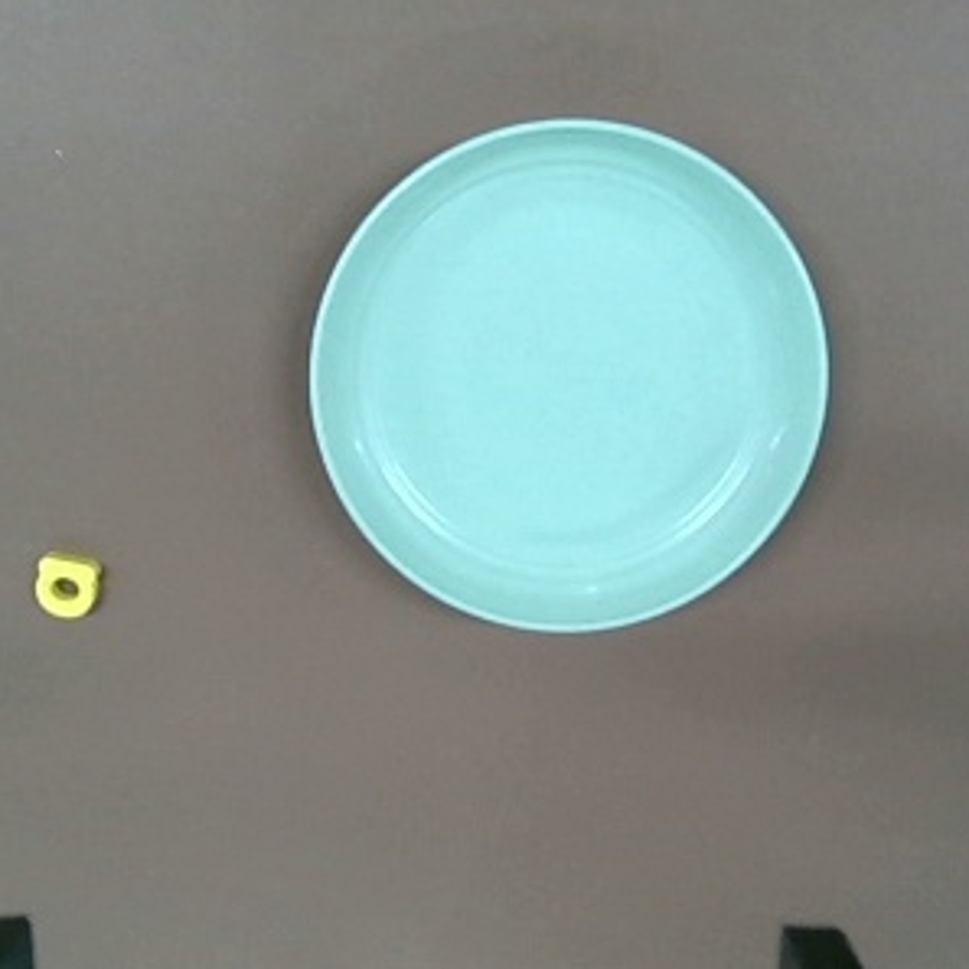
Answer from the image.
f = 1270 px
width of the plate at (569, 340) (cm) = 19.8
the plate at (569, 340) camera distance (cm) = 50.1
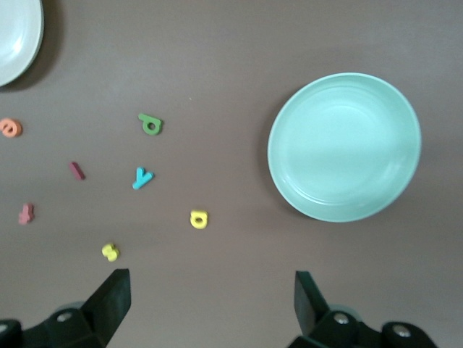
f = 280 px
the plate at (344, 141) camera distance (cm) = 38.6
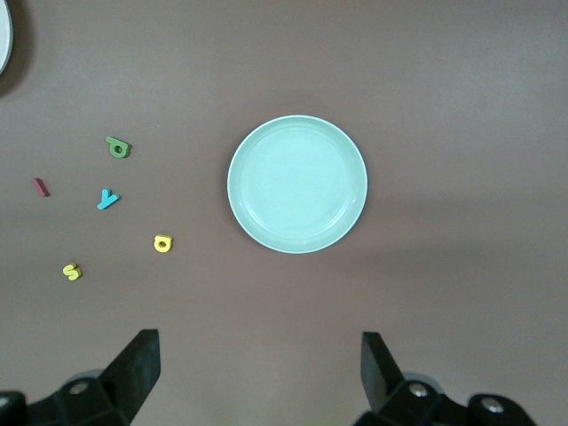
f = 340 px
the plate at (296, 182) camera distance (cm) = 50.7
